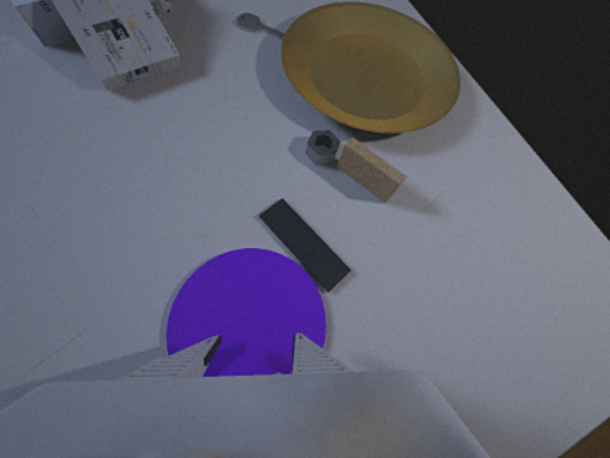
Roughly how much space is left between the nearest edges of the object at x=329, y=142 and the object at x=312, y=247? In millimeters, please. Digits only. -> 45
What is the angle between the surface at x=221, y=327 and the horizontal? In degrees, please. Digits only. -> 0
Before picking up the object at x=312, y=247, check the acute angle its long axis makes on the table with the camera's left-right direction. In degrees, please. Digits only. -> 47
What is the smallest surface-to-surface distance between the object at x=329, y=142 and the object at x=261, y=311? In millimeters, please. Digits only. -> 86
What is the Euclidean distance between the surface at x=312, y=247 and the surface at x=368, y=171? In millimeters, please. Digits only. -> 74
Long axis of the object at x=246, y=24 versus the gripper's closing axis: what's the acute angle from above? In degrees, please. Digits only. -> 26
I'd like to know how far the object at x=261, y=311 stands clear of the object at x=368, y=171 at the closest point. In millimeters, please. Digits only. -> 89
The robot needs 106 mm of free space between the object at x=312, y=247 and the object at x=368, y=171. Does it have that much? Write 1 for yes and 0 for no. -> 0
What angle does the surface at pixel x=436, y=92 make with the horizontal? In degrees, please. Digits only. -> 28
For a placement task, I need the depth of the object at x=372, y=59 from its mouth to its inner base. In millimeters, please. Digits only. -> 15
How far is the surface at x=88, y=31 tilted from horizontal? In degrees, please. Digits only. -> 24
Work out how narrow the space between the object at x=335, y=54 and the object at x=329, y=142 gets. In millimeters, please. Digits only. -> 9
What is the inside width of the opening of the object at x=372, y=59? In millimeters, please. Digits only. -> 175
